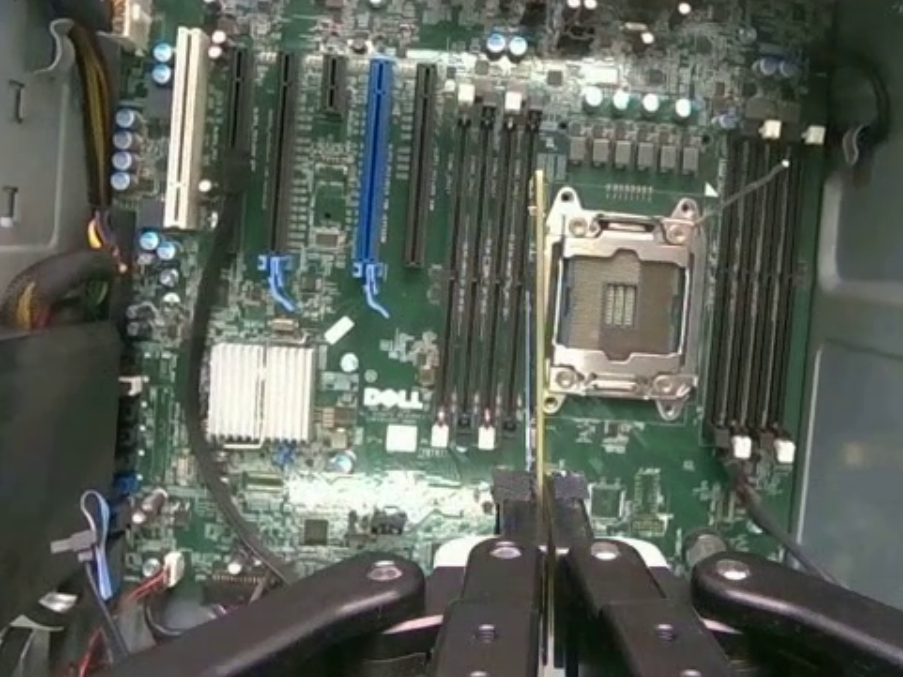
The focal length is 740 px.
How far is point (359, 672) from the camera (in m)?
0.095
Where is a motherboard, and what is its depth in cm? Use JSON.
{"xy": [427, 124], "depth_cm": 33.1}
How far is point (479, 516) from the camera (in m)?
0.340
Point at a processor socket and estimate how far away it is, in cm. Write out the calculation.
Location: (627, 270)
Edge pixels: (620, 396), (626, 215)
Span in pixels = √((626 - 620)² + (396 - 215)²) = 181 px
Real span ≈ 8.3 cm
Depth = focal length · real span / span in pixels = 740 · 8.3 / 181 = 33.9 cm
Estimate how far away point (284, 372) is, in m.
0.327
